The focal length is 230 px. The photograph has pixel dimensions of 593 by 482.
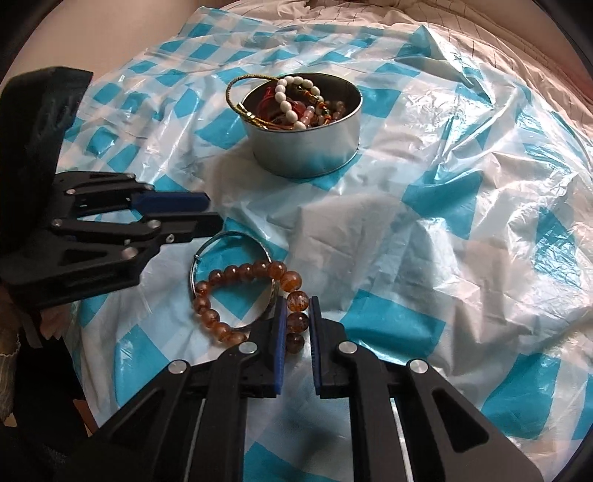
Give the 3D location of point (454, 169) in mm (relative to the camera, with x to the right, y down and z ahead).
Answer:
(112, -57, 127)

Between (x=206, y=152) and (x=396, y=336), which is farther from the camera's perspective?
(x=206, y=152)

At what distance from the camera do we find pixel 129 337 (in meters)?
0.117

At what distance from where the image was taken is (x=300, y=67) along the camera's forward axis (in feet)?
0.853

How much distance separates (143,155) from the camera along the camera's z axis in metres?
0.191

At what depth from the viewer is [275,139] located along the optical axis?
14.4cm

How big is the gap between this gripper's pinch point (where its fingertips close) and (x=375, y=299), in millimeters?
44

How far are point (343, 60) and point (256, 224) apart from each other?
30.5 cm

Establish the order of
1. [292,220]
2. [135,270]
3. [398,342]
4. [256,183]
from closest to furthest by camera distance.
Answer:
1. [135,270]
2. [398,342]
3. [292,220]
4. [256,183]

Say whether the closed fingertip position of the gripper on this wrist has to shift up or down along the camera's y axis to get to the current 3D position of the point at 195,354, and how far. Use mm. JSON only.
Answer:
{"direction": "down", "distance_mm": 28}

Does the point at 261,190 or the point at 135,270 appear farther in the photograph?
the point at 261,190

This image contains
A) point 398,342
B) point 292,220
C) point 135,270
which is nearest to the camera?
point 135,270

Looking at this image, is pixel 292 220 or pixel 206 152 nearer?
pixel 292 220

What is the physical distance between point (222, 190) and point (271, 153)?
0.050 m

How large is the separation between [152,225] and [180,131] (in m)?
0.184

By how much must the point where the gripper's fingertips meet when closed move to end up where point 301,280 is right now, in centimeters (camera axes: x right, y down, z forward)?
(0.1, -1.9, 0.0)

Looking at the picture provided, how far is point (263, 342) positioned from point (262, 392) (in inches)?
0.89

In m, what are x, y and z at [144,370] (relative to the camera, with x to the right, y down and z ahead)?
(-0.101, 0.080, 0.109)

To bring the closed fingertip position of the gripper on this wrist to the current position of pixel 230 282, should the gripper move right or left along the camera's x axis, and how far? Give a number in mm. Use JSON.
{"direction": "left", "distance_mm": 44}

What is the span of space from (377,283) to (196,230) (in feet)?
0.348

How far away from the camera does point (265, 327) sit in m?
0.093

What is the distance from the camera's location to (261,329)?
9.1 cm

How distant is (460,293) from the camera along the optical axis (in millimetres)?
100

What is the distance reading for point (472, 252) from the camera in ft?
0.352

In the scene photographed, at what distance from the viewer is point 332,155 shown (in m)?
0.158

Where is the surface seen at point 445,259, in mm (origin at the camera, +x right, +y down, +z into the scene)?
(85, 6, 111)

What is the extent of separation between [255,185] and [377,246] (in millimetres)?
106
